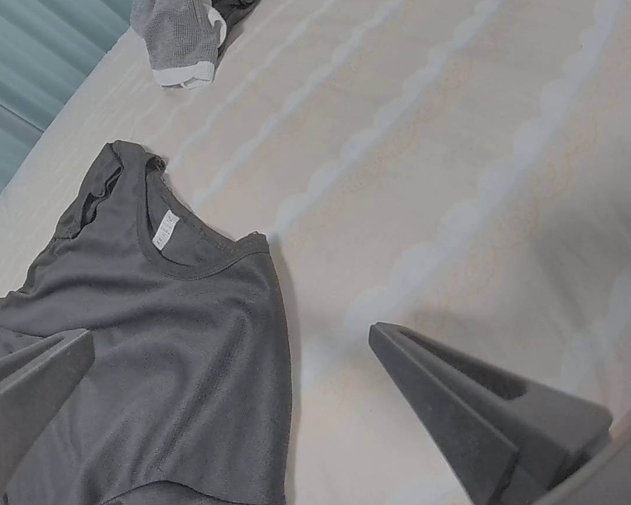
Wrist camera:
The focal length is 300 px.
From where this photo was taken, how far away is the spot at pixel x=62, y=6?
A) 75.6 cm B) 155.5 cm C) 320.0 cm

A)

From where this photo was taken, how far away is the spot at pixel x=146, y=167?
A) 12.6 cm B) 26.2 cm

B)

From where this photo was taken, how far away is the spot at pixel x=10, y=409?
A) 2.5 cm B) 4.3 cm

B)

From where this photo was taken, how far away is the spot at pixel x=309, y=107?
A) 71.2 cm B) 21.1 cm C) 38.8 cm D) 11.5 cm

B)

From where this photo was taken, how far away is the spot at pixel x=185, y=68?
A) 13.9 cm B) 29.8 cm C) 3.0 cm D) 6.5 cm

B)

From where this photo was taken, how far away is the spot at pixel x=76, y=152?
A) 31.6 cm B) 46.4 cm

B)

